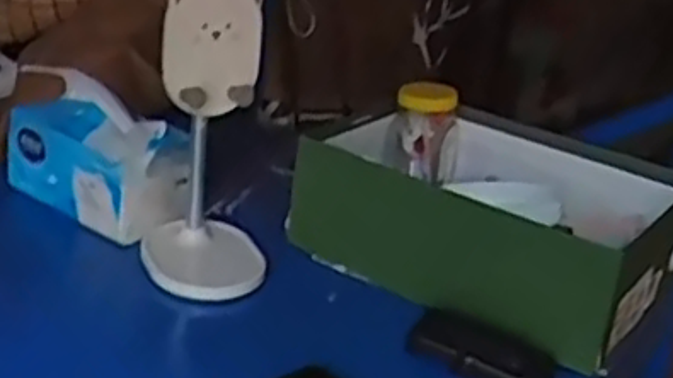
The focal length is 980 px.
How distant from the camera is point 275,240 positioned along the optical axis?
0.891 m

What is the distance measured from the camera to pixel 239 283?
81.0 centimetres

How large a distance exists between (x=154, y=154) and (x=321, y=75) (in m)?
0.648

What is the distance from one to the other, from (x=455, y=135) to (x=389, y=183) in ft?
0.648

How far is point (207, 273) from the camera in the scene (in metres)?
0.817

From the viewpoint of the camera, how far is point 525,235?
0.757 meters

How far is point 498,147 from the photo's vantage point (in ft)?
3.154

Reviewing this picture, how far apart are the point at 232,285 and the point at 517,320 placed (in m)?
0.247

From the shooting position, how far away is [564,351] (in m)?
0.841

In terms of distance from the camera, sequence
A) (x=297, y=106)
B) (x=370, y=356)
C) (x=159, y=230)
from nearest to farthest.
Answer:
(x=370, y=356)
(x=159, y=230)
(x=297, y=106)

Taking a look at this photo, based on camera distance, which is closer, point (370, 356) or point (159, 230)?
point (370, 356)

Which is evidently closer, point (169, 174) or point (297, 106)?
point (169, 174)

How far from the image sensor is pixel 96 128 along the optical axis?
86.7 cm

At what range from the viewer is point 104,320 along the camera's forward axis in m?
0.806

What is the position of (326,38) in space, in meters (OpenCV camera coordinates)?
(-0.016, -0.236, 1.523)

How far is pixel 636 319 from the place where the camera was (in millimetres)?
807

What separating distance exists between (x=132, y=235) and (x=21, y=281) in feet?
0.349

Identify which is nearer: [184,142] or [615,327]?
[615,327]

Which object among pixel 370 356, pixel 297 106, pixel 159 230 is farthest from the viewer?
pixel 297 106

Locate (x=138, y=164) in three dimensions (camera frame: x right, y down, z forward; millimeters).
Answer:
(-174, -22, 853)

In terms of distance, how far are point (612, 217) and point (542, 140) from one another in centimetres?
9.6

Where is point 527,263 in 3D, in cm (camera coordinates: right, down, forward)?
(15.1, 5.9, 78.3)

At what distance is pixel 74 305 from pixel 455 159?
412mm
